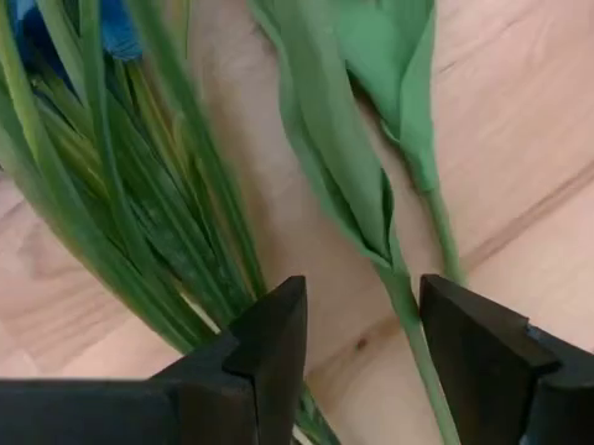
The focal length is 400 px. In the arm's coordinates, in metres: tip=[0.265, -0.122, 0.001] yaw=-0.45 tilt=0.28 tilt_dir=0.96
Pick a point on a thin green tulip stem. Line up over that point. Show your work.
Thin green tulip stem: at (412, 340)
Where the gripper would land: (356, 288)
Offset right in the image ≈ 0.017 m
Offset up in the image ≈ -0.016 m
Image right, in the arm's axes = (cos(yaw), sin(yaw)) = (cos(-0.45), sin(-0.45)) = (0.900, -0.435)
Image up, in the arm's axes = (-sin(yaw), cos(yaw)) = (0.435, 0.900)
Move = offset right · image right + offset up · image up = 0.017 · (0.900, -0.435) + (-0.016) · (0.435, 0.900) = (0.008, -0.022) m
New position = tip + move = (0.265, -0.122) + (0.008, -0.022) = (0.273, -0.144) m
Distance to move = √(0.008² + (-0.022)²) = 0.023 m
Lined up to begin with (within 0.02 m)? 0.023 ≥ 0.02, so no
